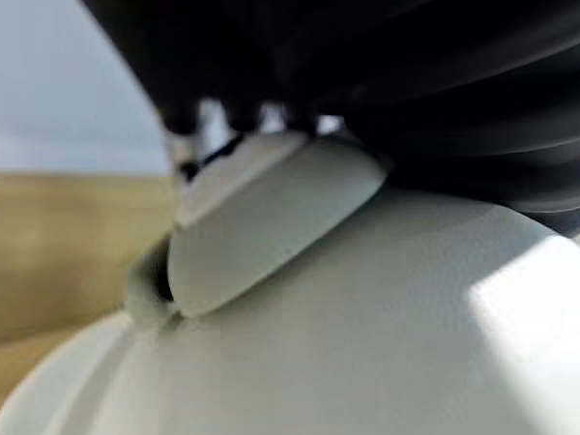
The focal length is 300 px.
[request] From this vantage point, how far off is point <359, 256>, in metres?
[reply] Approx. 0.088 metres.
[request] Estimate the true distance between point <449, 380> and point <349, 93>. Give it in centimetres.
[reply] Approx. 7.0 centimetres.
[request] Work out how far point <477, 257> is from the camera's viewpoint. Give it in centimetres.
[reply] Approx. 8.1 centimetres.
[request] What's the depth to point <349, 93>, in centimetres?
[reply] Approx. 7.4 centimetres.
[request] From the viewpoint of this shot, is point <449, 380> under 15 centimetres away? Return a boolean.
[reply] True
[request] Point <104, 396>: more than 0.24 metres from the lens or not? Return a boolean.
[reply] False
